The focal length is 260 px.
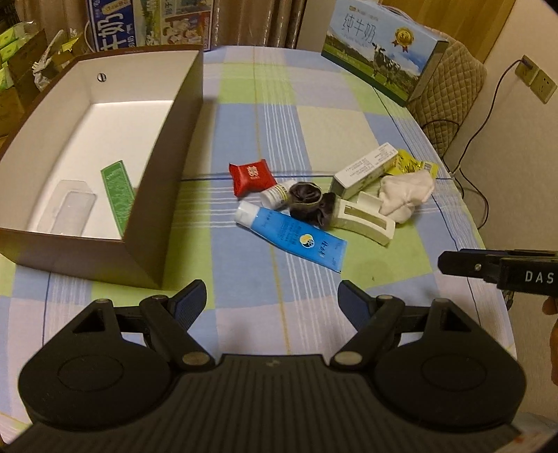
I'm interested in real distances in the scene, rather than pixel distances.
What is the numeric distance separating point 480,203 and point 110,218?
108.3cm

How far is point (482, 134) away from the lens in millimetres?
691

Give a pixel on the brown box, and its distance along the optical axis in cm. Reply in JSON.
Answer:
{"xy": [164, 195], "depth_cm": 25.3}

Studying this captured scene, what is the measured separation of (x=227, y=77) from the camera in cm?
47.6

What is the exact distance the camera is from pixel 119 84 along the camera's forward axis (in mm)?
363

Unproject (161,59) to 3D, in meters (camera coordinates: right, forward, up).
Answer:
(-0.182, 0.336, 0.265)

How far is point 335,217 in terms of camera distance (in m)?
0.311

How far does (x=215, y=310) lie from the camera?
0.255 metres

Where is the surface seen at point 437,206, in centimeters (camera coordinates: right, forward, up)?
(28.3, 38.4, 2.5)

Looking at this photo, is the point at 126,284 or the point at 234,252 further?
the point at 234,252

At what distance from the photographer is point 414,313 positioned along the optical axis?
0.086m

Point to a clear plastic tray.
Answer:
[72, 209]

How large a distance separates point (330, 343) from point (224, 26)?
1.593 m

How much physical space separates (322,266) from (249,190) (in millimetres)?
137

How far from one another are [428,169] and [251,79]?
39.0 centimetres

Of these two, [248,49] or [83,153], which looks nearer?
[83,153]

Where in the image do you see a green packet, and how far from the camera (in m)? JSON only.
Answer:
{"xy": [117, 190], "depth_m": 0.243}

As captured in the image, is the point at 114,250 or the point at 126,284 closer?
the point at 114,250

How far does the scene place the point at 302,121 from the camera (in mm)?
433

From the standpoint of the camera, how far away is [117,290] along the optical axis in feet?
0.794

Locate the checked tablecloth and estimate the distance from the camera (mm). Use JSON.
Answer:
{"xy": [279, 115], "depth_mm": 432}
